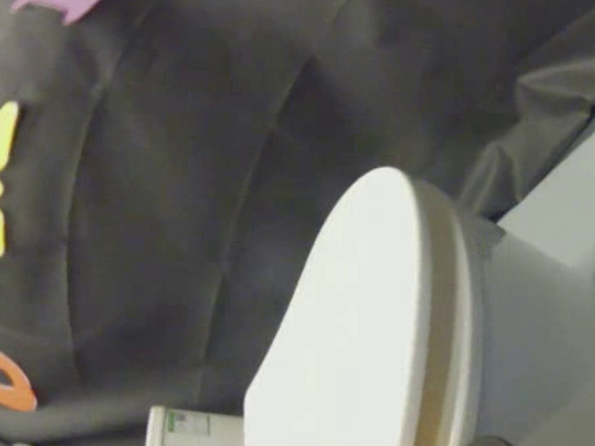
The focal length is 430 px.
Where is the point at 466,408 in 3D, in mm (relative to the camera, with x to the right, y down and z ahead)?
(68, 92, 158)

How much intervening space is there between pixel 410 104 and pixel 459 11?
261mm

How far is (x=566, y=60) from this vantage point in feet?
2.168

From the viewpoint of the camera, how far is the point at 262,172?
0.947 m

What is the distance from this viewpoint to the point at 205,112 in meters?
0.870

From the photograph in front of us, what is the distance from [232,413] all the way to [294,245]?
0.677 metres

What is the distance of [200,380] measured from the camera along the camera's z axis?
46.05 inches

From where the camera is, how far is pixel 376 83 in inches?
33.63

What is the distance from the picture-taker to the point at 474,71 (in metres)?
0.783

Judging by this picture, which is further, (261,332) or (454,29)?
(261,332)

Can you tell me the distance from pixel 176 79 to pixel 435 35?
524 millimetres

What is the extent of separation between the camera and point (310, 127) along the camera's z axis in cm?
91.7

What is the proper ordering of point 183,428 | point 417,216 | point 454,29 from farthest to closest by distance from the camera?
point 454,29
point 183,428
point 417,216

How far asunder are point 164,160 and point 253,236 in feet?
0.987

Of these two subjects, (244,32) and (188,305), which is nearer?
(244,32)

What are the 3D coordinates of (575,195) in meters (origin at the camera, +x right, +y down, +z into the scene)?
(0.472, -0.073, 0.634)

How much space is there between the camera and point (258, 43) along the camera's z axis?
0.816 meters

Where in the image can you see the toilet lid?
(345, 374)

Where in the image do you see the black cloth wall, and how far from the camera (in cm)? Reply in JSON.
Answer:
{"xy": [193, 149], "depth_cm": 90.3}
